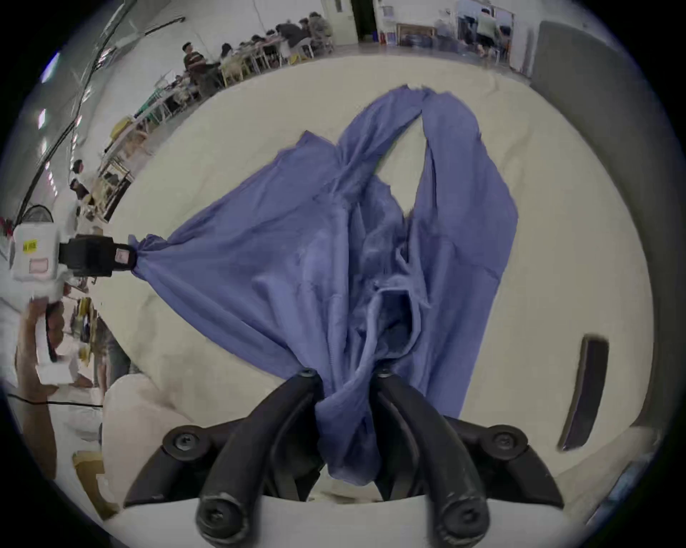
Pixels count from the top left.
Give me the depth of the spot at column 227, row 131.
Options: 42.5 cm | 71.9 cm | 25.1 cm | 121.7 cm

42.5 cm

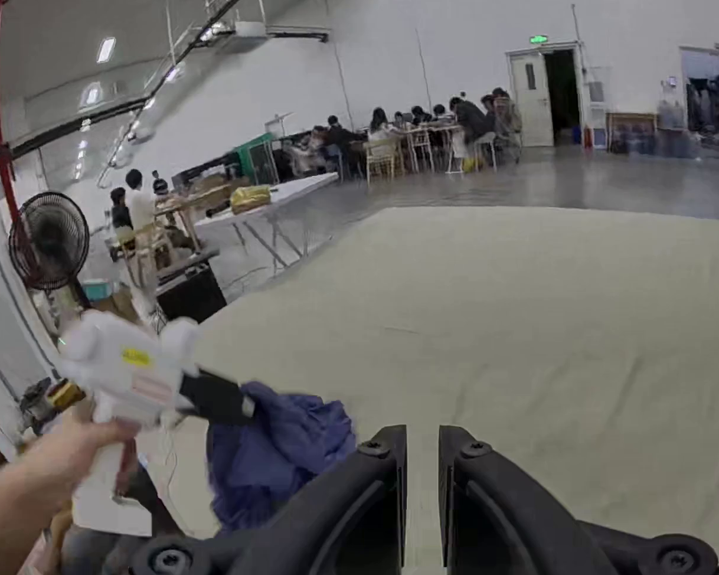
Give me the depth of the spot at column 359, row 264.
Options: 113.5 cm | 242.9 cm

113.5 cm

